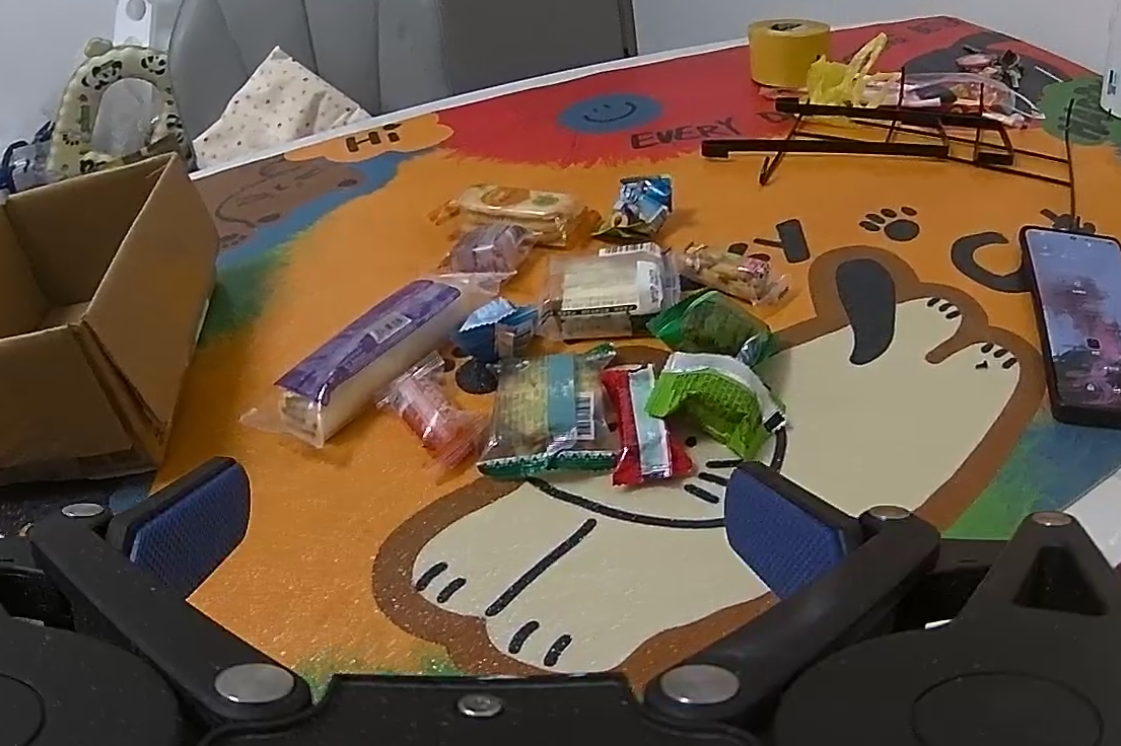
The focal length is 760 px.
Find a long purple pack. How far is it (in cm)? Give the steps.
Position in the image: (376, 352)
Edges: (276, 431), (466, 275)
Span in pixels = √((466 - 276)² + (431 - 275)²) = 246 px
Real span ≈ 13.3 cm
Distance from the camera = focal length · real span / span in pixels = 760 · 13.3 / 246 = 41.1 cm
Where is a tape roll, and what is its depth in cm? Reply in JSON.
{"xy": [787, 48], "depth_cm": 61.8}
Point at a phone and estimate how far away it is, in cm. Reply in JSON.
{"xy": [1097, 326], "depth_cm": 30.3}
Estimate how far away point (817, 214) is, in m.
0.46
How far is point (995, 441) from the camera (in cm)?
28.1
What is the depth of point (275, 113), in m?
1.16
